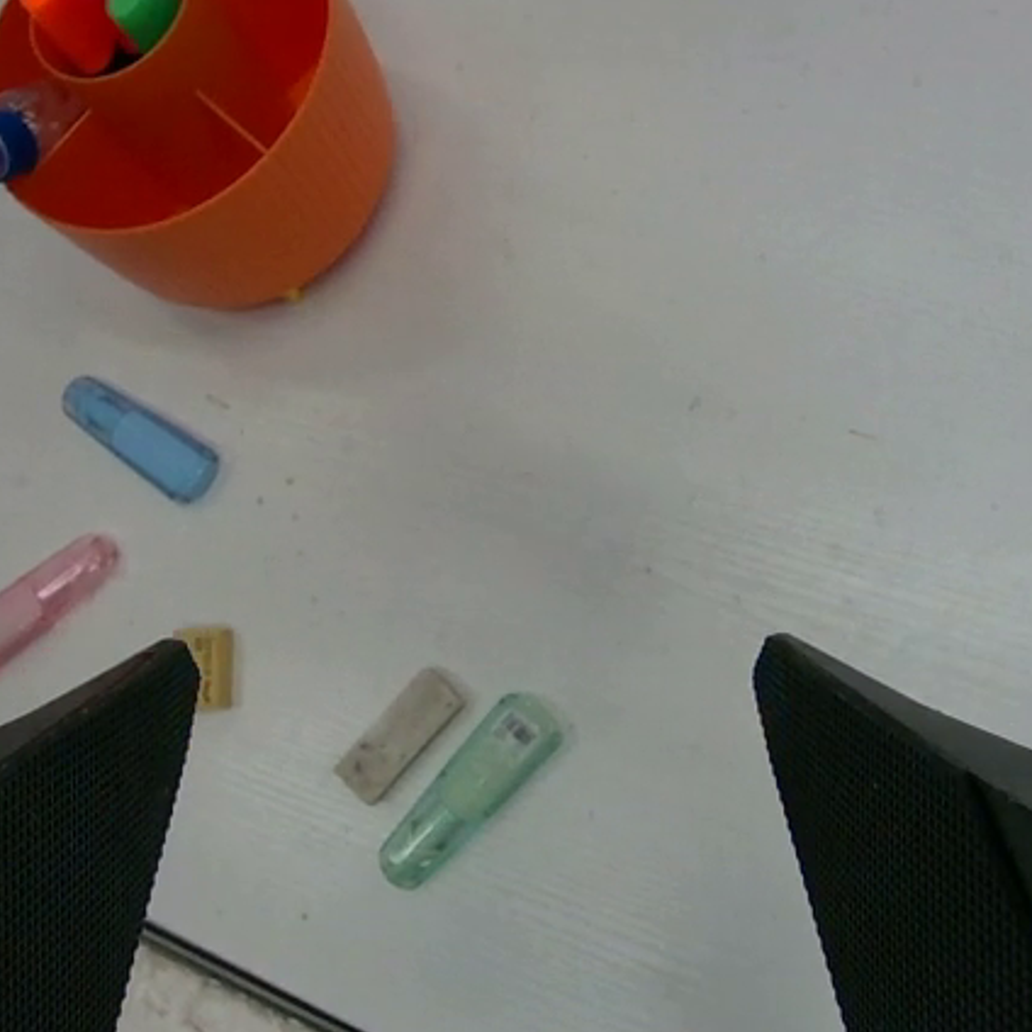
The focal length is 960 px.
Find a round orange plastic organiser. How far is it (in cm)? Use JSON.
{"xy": [266, 96], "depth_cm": 37.7}
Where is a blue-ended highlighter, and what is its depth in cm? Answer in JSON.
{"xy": [159, 449], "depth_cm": 40.9}
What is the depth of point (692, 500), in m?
0.37
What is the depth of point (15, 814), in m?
0.09
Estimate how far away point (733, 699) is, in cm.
34.8
